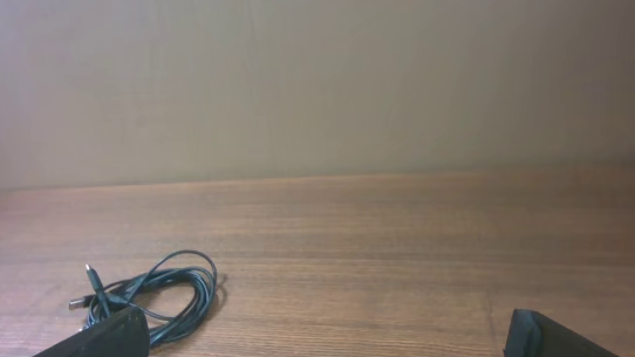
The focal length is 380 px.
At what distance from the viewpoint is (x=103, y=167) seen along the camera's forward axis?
2.402 ft

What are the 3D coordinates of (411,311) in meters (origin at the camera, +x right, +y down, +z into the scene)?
(0.086, 0.122, 0.339)

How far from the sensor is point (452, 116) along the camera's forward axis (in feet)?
1.877

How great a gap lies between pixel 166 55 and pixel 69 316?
0.401m

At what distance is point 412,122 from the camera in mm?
588

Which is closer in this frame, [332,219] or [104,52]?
[332,219]

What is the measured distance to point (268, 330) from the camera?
1.129 feet

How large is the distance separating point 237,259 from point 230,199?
0.170 m

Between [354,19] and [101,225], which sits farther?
[101,225]

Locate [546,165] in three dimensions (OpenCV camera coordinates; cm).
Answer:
(35.4, -2.0, 56.9)

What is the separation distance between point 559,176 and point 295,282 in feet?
1.349

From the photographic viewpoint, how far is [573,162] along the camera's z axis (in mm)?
566

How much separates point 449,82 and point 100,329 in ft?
1.829

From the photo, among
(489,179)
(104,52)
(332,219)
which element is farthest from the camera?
(104,52)

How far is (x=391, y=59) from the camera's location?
553 mm

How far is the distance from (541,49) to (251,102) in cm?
43.3

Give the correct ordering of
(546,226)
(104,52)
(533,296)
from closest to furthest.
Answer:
(533,296)
(546,226)
(104,52)

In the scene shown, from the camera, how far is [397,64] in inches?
21.85

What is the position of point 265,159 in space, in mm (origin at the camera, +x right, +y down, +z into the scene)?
(-89, -32, 663)

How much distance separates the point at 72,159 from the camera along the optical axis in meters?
0.737

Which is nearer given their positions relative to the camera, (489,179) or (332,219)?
(332,219)

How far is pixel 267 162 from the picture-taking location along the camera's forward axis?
0.664 m

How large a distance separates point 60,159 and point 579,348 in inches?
34.04
